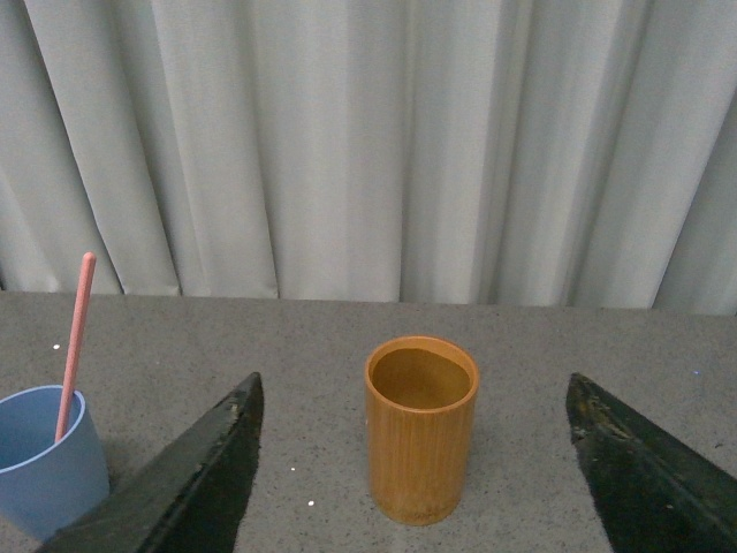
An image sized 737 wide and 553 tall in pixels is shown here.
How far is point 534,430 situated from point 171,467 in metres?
0.437

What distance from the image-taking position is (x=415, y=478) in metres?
0.332

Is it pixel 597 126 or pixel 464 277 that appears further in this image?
pixel 464 277

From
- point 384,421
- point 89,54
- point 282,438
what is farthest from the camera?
point 89,54

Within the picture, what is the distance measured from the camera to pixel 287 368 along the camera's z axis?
0.522 m

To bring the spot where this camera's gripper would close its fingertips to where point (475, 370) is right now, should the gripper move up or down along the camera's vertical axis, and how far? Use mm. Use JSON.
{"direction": "down", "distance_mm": 41}

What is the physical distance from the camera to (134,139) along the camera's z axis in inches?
21.24

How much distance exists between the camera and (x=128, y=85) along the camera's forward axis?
0.530 metres

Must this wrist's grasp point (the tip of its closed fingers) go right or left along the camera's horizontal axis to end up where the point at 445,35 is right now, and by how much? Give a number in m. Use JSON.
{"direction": "right", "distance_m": 0.075}

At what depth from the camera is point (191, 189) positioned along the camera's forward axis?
0.550m

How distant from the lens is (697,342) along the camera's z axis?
56.3cm

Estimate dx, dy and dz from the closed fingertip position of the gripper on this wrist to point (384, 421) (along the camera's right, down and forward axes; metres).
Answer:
(0.003, 0.073, 0.216)

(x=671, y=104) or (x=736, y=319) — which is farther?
(x=736, y=319)

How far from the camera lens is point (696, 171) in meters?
0.538

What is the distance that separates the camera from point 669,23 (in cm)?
49.4

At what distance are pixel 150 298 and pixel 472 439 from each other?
0.474 m

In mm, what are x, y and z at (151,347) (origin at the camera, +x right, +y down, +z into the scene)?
(-264, 79, 553)

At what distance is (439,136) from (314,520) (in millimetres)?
430

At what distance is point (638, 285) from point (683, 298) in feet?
0.305

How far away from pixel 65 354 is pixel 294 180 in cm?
34.7

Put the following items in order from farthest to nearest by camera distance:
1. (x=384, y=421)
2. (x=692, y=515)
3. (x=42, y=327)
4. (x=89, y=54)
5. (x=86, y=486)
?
(x=42, y=327), (x=89, y=54), (x=86, y=486), (x=384, y=421), (x=692, y=515)

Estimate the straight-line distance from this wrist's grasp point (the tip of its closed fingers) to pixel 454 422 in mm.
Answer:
227

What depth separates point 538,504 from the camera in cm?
37.8

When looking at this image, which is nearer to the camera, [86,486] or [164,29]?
[86,486]

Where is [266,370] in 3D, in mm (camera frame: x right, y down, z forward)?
(-116, 99, 518)

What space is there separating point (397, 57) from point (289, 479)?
0.436m

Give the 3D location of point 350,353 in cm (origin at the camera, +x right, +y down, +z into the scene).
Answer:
(-2.2, 8.4, 54.3)
